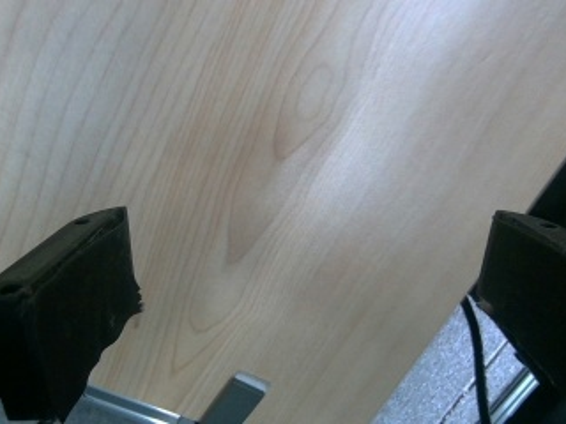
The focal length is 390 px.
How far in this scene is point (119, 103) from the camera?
160mm

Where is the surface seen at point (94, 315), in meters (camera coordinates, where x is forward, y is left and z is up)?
(0.075, 0.038, -0.021)

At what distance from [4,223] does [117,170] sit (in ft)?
0.194

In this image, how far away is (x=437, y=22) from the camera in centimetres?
16.1

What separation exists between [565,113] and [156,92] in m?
0.183

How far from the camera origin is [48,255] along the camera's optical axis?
0.068m

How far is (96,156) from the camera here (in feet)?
0.542

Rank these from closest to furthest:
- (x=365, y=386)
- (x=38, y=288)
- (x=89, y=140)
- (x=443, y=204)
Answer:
(x=38, y=288) → (x=89, y=140) → (x=443, y=204) → (x=365, y=386)

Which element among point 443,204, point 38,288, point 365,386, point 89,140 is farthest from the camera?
point 365,386

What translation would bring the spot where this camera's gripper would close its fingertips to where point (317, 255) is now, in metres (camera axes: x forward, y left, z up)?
(0.074, -0.011, -0.014)

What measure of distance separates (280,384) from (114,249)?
15.7 centimetres

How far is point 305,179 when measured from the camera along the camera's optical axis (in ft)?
0.579

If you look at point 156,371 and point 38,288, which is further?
point 156,371

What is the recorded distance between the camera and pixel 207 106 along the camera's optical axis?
0.535 ft

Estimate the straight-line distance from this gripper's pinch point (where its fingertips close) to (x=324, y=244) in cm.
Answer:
7.5

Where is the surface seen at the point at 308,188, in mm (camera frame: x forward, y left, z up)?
(178, -12, 11)

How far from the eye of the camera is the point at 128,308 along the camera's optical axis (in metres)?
0.089

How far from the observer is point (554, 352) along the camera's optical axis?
74 millimetres

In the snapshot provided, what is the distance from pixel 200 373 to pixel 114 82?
15.0 centimetres

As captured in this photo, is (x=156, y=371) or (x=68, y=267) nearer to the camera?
(x=68, y=267)

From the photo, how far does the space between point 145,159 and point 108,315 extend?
0.100 meters

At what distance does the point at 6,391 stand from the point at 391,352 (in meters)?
0.188

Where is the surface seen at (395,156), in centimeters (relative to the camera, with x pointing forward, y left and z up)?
(17.7, -5.1, 2.5)

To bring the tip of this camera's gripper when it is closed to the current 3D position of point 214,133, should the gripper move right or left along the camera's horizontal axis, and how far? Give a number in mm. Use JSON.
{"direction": "left", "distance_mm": 36}

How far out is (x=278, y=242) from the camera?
0.605 feet

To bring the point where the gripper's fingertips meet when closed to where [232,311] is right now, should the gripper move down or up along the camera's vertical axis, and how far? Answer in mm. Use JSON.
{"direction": "down", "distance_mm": 43}
